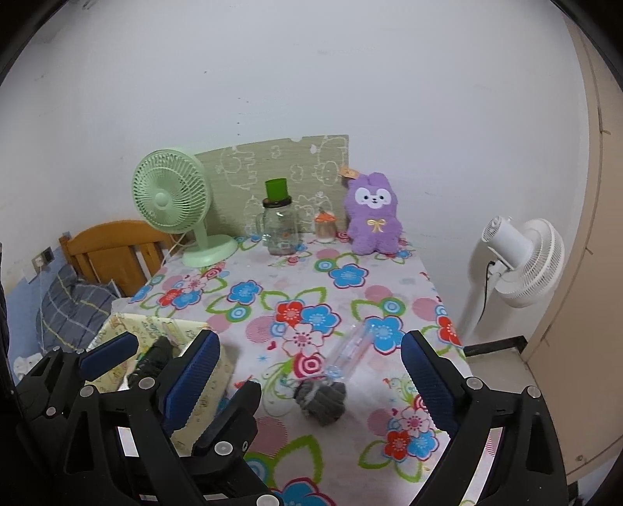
**Question:** For this image, determine the depth of the surface at (x=350, y=91). I need it in mm. Number only.
**Answer:** 502

**Question:** Work out how far the surface at (x=359, y=291) is from the surface at (x=439, y=403). I need it in mm. Number only.
**Answer:** 393

**Question:** Who's farther from the camera here, the surface at (x=359, y=291) or the surface at (x=264, y=129)?
**Answer:** surface at (x=264, y=129)

**Question:** When you look at this picture and think about how far things are from the camera, which would you say is nearer, the surface at (x=307, y=267) or the surface at (x=439, y=403)?
**Answer:** surface at (x=439, y=403)

